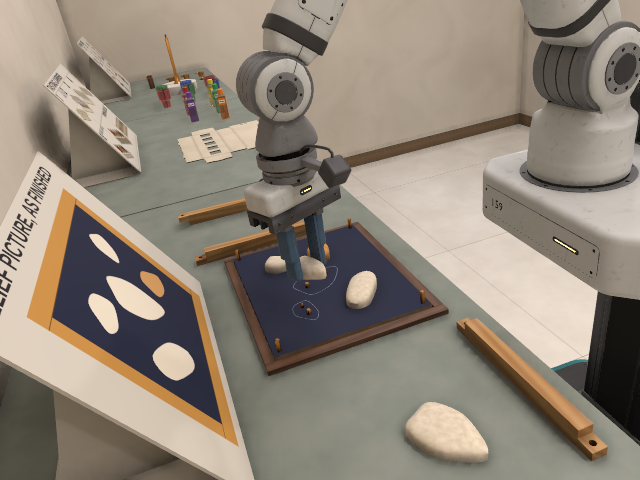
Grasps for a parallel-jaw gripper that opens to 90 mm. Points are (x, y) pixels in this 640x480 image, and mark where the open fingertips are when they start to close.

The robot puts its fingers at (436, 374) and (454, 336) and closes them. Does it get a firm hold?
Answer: No

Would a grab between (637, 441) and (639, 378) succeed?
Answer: No

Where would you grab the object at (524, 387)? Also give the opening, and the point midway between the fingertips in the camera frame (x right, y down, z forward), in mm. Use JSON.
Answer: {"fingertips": [[482, 375], [559, 381]], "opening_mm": 78, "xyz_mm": [218, 151, 566]}

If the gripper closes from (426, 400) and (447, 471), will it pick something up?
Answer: Yes

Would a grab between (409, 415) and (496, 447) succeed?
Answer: Yes

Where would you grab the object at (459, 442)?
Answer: [[432, 465], [464, 410]]

